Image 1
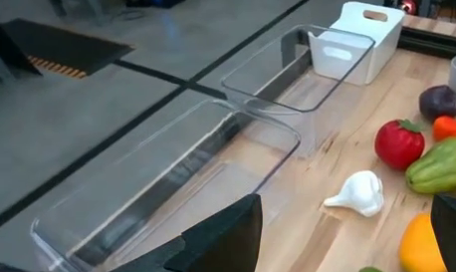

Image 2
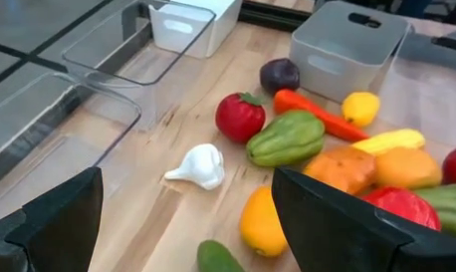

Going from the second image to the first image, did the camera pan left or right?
left
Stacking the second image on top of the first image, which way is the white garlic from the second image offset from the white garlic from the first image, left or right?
left
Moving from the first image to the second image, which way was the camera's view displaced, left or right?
right
